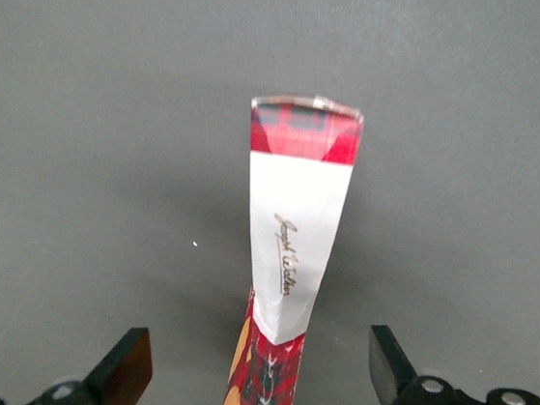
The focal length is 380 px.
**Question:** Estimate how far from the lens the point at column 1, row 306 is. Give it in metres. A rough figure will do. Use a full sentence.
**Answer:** The point at column 1, row 306 has a depth from the camera of 0.31 metres.

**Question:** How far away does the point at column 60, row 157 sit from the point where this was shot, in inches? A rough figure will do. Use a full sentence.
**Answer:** Looking through the camera, the point at column 60, row 157 is about 11 inches away.

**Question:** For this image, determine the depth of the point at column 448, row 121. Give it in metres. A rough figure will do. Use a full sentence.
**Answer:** In this image, the depth of the point at column 448, row 121 is roughly 0.22 metres.

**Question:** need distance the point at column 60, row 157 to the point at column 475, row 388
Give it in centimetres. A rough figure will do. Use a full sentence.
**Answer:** From the point at column 60, row 157 to the point at column 475, row 388 it is 35 centimetres.

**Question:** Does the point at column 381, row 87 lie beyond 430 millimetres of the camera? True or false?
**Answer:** False

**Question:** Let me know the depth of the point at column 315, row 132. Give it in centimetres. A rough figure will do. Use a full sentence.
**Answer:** The z-distance from the camera to the point at column 315, row 132 is 14 centimetres.

